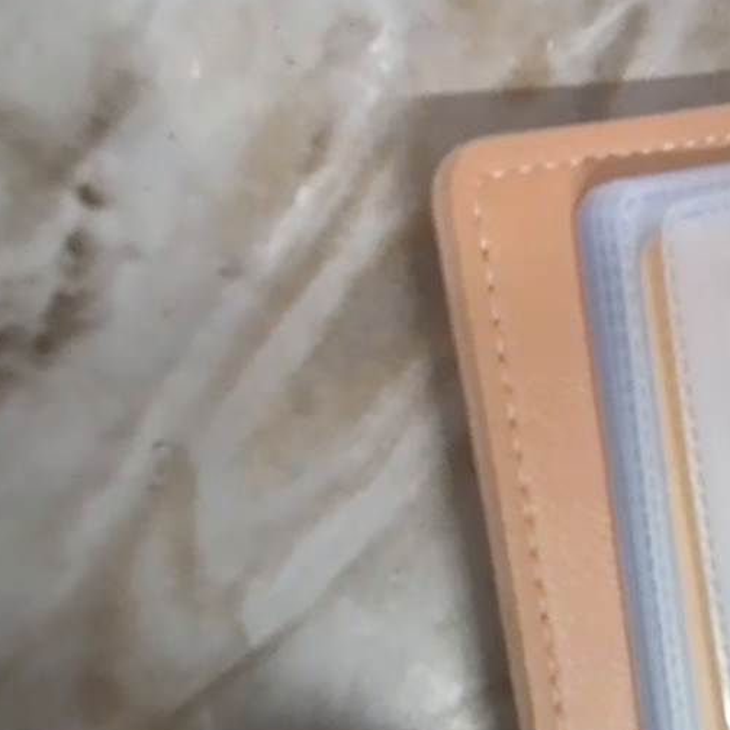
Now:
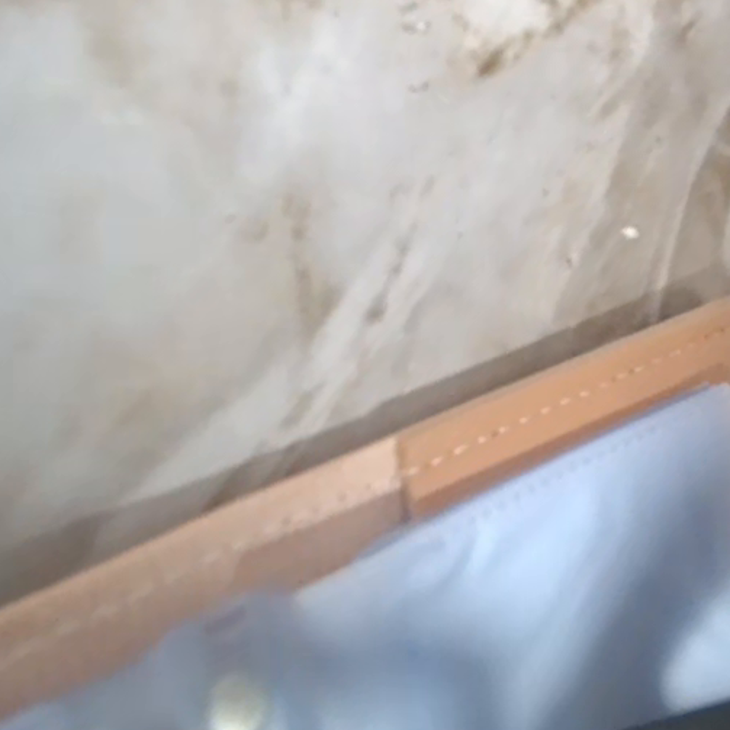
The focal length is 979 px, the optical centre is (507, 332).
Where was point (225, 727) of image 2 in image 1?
moved
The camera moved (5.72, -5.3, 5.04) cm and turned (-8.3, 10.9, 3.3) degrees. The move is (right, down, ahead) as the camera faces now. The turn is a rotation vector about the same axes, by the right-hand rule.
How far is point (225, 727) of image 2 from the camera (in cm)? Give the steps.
Same point in image 1: it moved, so can't triangulate
Estimated depth ≈ 8.5 cm
